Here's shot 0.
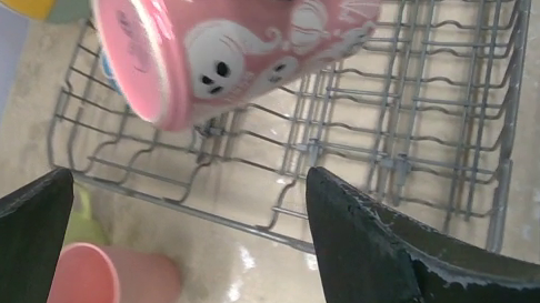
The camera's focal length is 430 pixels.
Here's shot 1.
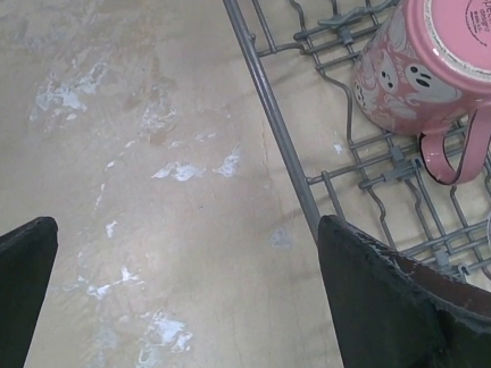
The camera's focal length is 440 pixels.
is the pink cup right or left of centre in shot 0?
left
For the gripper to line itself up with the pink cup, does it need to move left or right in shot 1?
right
